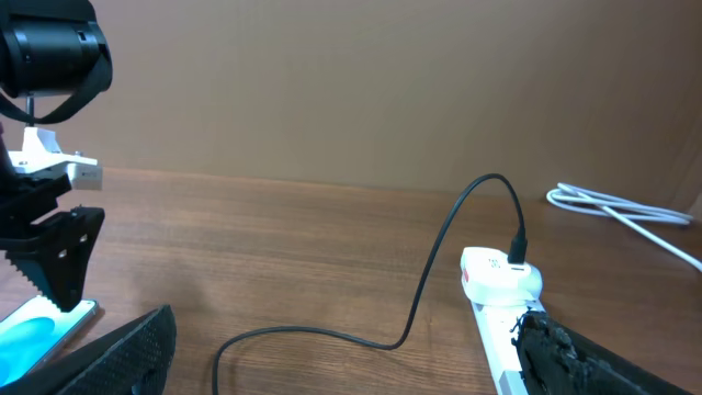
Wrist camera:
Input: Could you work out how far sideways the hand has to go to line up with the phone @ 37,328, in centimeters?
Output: Left: 27.0cm.
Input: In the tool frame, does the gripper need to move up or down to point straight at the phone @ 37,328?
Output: Down.
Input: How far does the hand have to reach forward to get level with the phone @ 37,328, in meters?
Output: 0.158m.
